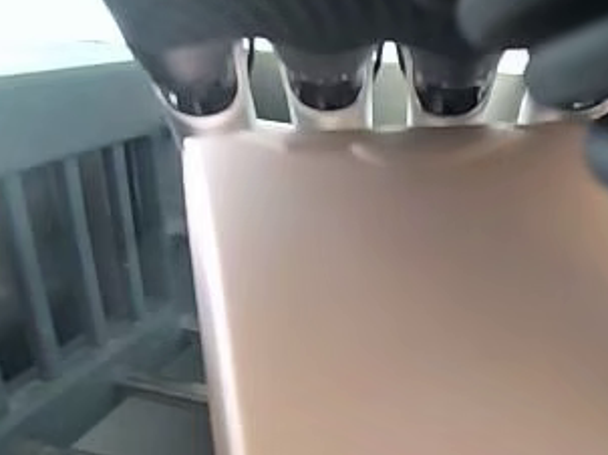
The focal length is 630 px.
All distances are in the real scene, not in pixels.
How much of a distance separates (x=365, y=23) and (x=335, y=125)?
2.3cm

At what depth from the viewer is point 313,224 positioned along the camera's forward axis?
0.291ft

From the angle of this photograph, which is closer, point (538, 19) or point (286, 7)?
point (538, 19)

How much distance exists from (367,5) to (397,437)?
5.2 centimetres

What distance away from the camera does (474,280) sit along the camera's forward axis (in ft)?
0.263

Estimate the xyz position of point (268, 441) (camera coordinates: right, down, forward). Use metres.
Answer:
(-0.005, 0.028, 0.083)

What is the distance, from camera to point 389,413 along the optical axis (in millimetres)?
79

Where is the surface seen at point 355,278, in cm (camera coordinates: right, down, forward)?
(0.7, 0.7, 8.4)

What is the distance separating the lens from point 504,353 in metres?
0.078

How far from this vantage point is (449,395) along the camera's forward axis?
0.256 ft

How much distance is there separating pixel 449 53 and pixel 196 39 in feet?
0.106

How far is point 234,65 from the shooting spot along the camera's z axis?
0.108 meters

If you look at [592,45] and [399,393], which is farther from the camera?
[399,393]

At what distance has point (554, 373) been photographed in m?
0.077

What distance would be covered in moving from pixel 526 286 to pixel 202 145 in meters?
0.051

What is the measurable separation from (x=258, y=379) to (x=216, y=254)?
0.062 ft

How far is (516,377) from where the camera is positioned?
0.077 metres

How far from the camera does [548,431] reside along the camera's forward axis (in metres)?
0.076

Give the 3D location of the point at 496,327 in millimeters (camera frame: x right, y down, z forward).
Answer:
(25, 12, 78)

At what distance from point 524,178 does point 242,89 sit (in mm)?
50

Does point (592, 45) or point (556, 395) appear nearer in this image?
point (592, 45)
